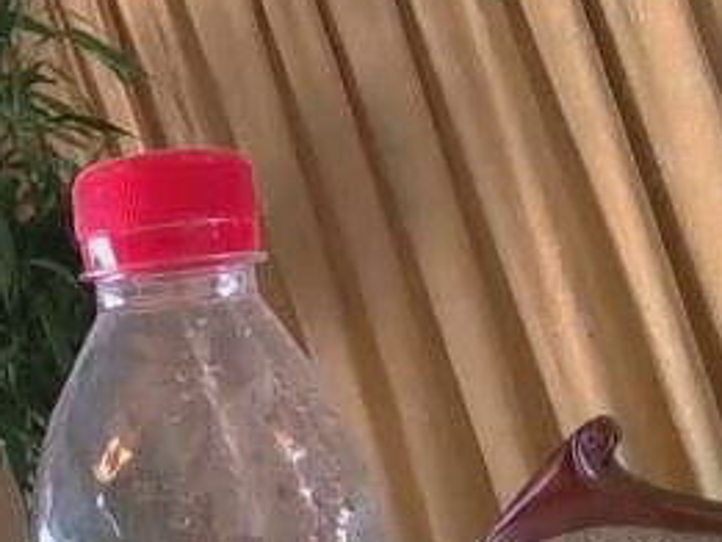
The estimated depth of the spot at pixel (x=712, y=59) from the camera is 2.2 metres.
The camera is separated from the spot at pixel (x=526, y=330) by 2.4 metres.
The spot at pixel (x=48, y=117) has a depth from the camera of 2.3 metres.
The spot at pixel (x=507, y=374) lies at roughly 2.4 metres from the camera.
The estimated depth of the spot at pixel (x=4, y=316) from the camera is 2.0 metres.
